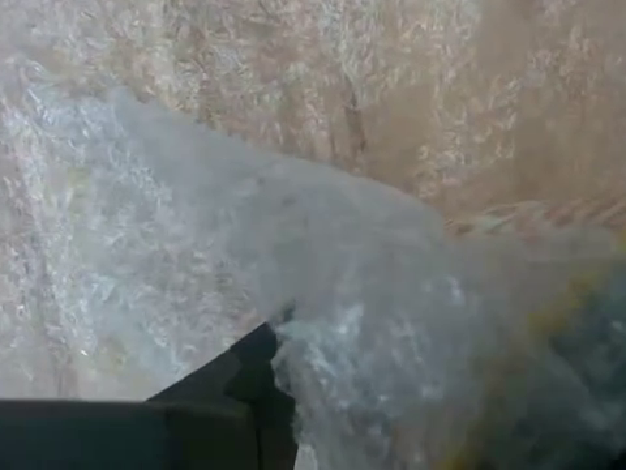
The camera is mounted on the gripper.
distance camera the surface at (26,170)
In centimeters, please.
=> Around 13.6 centimetres
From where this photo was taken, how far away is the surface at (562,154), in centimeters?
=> Around 14.7 centimetres
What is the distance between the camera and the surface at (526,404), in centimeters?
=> Around 6.7 centimetres
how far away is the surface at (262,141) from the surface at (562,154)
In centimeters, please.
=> Around 10.7 centimetres
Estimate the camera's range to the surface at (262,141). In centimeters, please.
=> Around 14.0 centimetres
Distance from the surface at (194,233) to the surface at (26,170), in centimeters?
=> Around 5.6 centimetres
